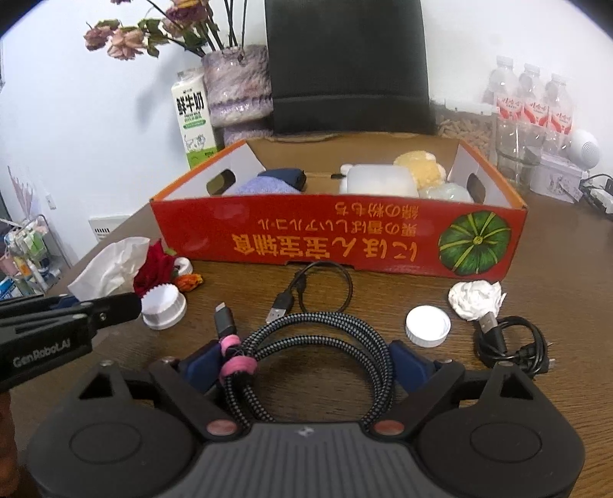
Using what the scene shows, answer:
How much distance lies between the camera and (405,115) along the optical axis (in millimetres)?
363

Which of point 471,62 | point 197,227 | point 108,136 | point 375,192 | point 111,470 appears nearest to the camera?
point 111,470

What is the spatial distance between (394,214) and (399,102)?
28.5cm

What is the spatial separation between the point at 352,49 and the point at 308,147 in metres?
0.178

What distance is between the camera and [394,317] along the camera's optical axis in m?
0.191

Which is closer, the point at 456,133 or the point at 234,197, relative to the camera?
the point at 234,197

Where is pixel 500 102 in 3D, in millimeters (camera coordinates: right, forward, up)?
(324, 327, 293)

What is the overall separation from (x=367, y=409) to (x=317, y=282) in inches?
4.46

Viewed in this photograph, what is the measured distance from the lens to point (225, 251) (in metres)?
0.253

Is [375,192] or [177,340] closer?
[177,340]

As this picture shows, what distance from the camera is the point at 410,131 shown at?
0.377 metres

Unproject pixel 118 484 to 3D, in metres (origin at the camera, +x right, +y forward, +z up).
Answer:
(-0.033, 0.032, -0.037)

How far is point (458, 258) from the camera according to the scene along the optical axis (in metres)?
0.197

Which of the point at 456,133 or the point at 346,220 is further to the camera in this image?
the point at 456,133

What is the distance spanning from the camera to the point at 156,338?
0.199m

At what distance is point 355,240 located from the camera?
211 millimetres

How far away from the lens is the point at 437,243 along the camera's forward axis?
0.194 meters

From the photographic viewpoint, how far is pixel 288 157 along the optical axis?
40.6cm

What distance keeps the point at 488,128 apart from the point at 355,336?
1.340 ft

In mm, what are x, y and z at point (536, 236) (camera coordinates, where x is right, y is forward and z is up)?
(263, 248, 46)

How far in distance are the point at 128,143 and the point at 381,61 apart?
28.87 inches

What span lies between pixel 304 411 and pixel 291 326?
5.5 centimetres

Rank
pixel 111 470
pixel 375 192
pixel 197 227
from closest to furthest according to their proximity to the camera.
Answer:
pixel 111 470, pixel 375 192, pixel 197 227
